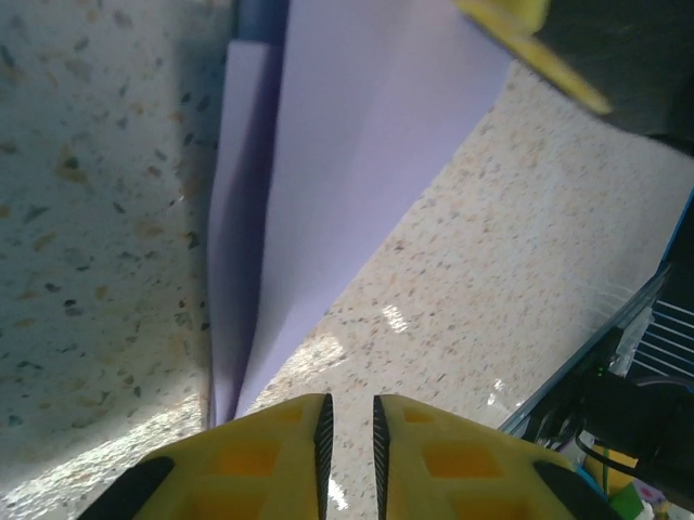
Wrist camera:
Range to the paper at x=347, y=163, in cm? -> 10.7 centimeters.
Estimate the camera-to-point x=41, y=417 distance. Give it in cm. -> 7.8 centimeters.
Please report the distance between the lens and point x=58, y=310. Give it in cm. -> 7.3 centimeters.
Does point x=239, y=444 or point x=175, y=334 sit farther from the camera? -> Point x=175, y=334.
